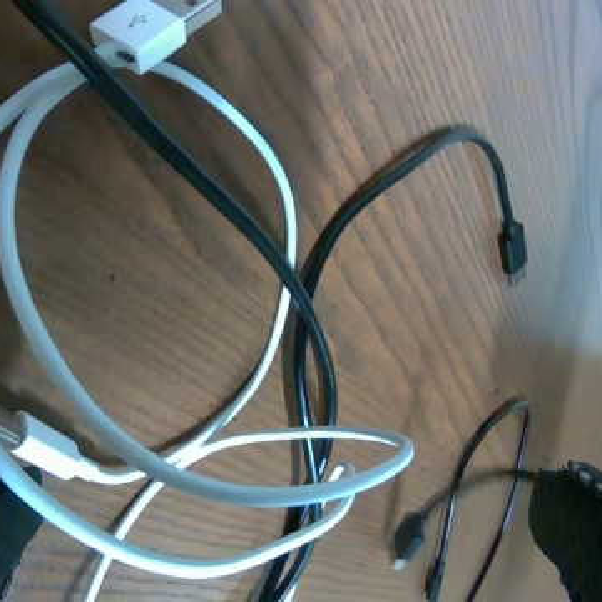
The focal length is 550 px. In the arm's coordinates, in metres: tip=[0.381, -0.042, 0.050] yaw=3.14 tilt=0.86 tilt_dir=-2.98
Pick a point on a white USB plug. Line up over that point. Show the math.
White USB plug: pixel (147, 25)
Going straight down, the gripper lands at: (102, 385)
Offset right in the picture ≈ 0.010 m
Offset up in the picture ≈ 0.079 m
Picture right, in the arm's axes = (cos(yaw), sin(yaw)) = (cos(3.14), sin(3.14)) = (-1.000, 0.002)
Picture up, in the arm's axes = (-sin(yaw), cos(yaw)) = (-0.002, -1.000)
Move = offset right × picture right + offset up × picture up = 0.010 × (-1.000, 0.002) + 0.079 × (-0.002, -1.000) = (-0.010, -0.079) m
Target = tip + move = (0.381, -0.042) + (-0.010, -0.079) = (0.371, -0.121) m
Distance to move = √((-0.010)² + (-0.079)²) = 0.080 m
Lined up before the move (within 0.02 m)? 0.080 ≥ 0.02, so no
